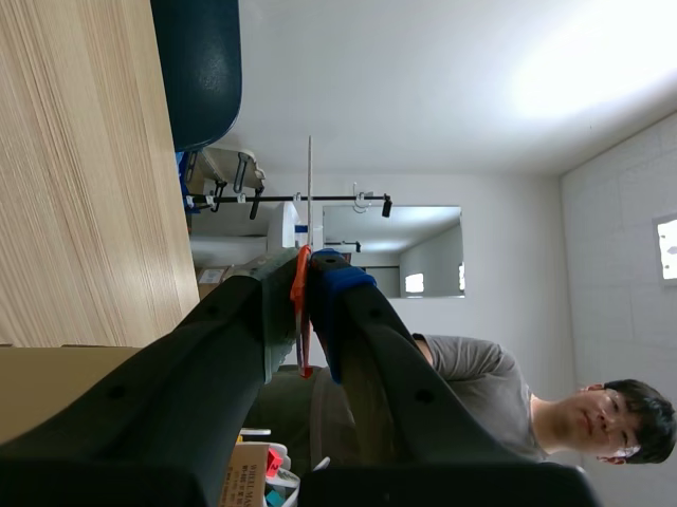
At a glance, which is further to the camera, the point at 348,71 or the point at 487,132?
the point at 487,132

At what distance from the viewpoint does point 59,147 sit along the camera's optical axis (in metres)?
0.273

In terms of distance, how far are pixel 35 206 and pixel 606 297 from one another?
2558mm

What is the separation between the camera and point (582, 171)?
7.878 ft

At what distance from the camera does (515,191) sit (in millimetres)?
2603

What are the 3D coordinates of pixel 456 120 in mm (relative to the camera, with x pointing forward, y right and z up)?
(1882, 508, 594)

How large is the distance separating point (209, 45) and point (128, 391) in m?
0.517

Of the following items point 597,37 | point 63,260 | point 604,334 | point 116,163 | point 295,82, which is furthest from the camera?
point 604,334

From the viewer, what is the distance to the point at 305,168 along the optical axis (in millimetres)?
2486

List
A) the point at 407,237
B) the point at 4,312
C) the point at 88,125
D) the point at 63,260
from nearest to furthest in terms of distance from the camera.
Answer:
the point at 4,312 < the point at 63,260 < the point at 88,125 < the point at 407,237

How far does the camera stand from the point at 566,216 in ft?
8.402

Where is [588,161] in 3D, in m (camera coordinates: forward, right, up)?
(2.344, 1.394, 0.515)

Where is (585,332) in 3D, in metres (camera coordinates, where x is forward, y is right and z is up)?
(2.395, 1.404, -0.476)

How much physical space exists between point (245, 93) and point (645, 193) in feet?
6.169

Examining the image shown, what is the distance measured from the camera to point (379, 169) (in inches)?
98.45

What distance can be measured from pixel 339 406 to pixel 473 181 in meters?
1.928

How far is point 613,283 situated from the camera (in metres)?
2.172

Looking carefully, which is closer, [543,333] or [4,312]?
[4,312]

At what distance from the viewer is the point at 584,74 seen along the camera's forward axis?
1.500 metres

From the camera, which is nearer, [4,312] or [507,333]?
[4,312]

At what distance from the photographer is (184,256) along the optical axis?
20.74 inches

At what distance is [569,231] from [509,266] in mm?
422

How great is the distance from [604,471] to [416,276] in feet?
5.129
